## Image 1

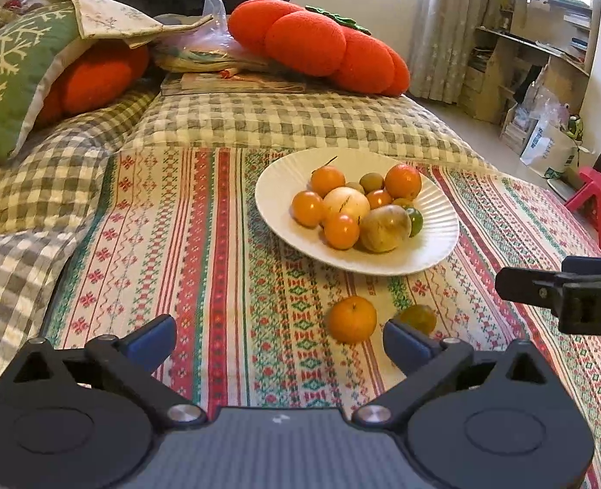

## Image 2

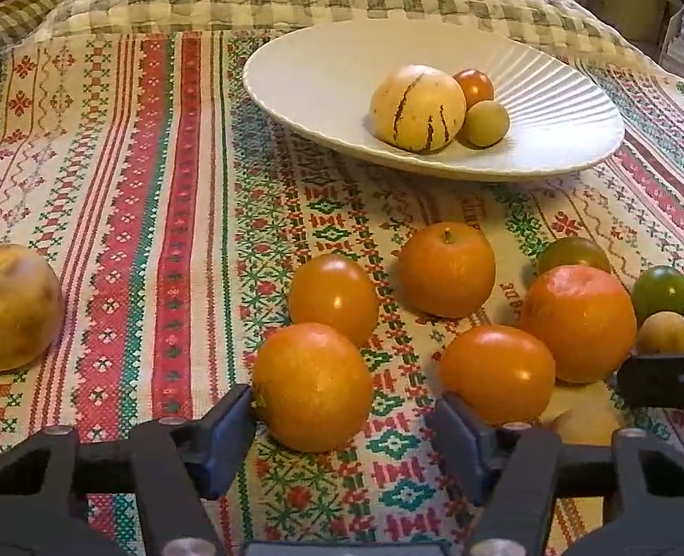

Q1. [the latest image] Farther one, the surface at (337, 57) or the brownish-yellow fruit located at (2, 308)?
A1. The surface at (337, 57).

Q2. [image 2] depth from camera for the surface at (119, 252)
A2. Around 22.0 cm.

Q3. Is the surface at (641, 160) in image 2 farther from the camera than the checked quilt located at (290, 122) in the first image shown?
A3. No.

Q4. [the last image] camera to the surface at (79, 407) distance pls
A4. Around 16.1 cm.

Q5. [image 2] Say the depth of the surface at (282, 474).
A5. Around 15.0 cm.

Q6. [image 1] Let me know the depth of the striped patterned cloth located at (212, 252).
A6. Around 30.8 cm.

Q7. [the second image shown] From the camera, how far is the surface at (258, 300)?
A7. Around 20.3 cm.

